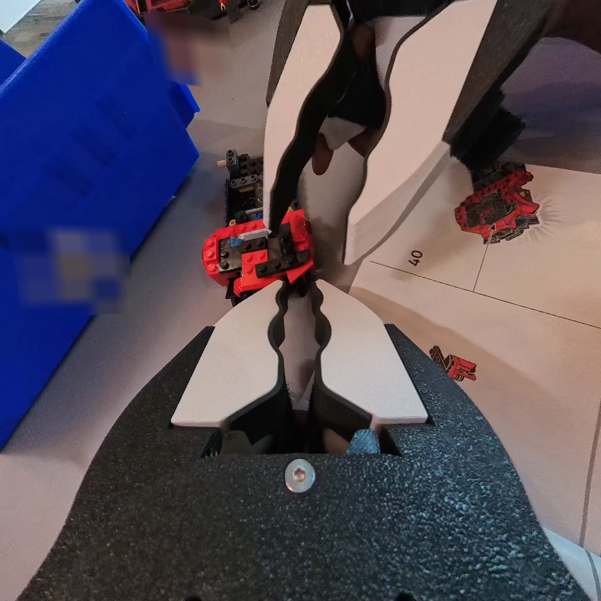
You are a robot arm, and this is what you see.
<question>What's the as-the-crow-flies distance from the spot at (58,34) to the blue bins at pixel (80,146) in mm? Roughly is fine.</question>
<answer>46 mm</answer>
<question>What's the as-the-crow-flies distance from the spot at (58,352) to the spot at (477,299) in mm? Roughly is fine.</question>
<answer>272 mm</answer>
<question>What's the as-the-crow-flies distance from the spot at (275,237) to the spot at (23,405) in mm? Roughly is fine.</question>
<answer>204 mm</answer>
